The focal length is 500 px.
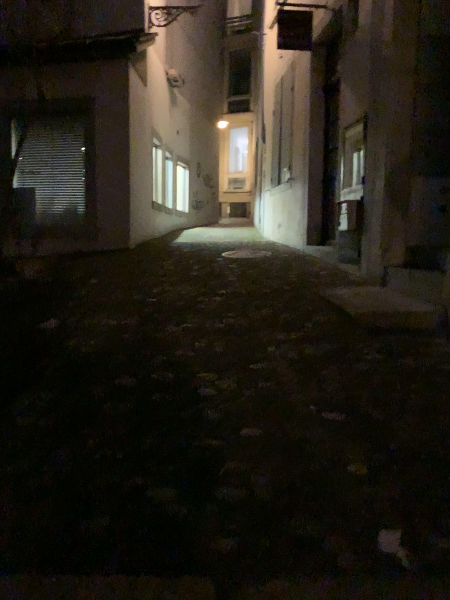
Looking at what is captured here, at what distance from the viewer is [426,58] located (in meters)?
4.34

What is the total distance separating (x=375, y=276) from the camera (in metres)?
4.66

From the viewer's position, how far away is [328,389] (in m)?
2.56

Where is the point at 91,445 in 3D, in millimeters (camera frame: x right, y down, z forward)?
(-536, 614, 2004)

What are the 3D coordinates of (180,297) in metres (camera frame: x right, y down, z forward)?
(-0.36, 0.04, 4.12)

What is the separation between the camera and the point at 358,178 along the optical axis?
4.94 m

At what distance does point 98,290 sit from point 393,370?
2.64 m

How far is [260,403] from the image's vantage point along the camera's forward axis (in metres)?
2.39

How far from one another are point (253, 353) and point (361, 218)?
8.36 ft

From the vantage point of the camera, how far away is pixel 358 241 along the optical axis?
497 centimetres

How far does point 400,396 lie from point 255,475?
39.5 inches

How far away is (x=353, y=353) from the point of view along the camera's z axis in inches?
118

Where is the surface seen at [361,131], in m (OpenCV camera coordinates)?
(1.33, -1.57, 4.81)

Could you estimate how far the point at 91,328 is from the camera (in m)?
3.28

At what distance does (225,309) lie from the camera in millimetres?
3807

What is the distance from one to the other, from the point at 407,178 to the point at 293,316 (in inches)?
73.3
